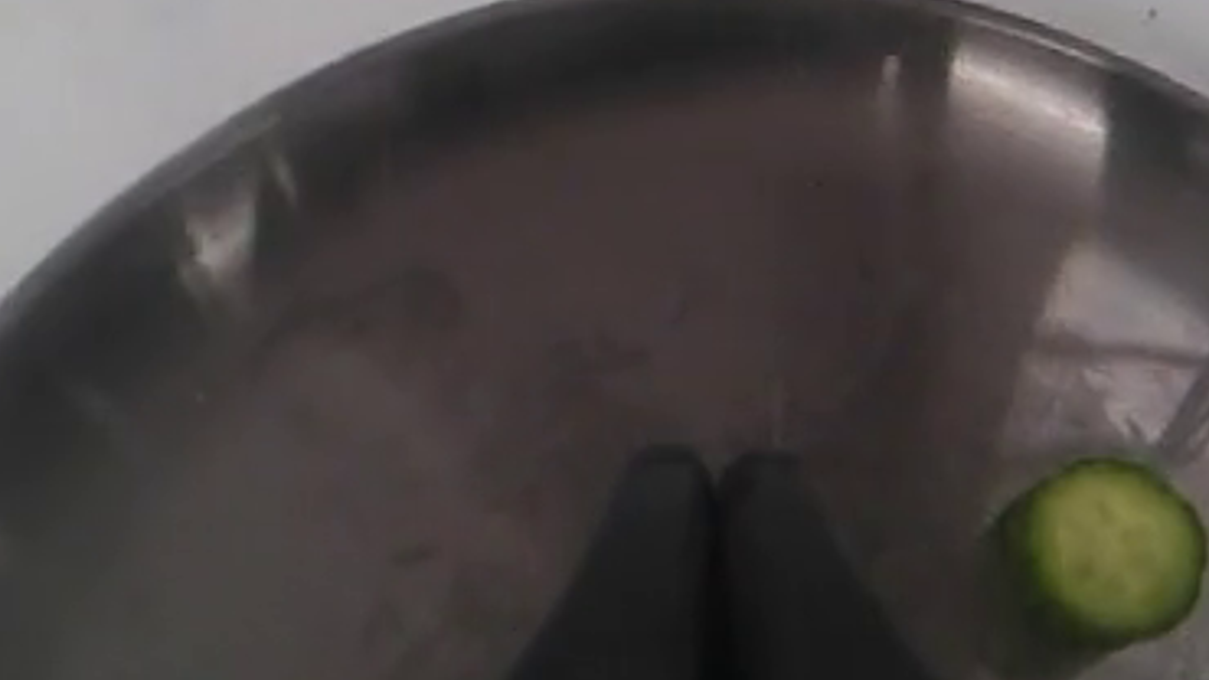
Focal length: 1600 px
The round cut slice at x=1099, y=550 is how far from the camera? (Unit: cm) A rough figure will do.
21 centimeters
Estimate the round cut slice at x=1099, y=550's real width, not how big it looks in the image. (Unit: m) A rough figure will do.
0.03 meters
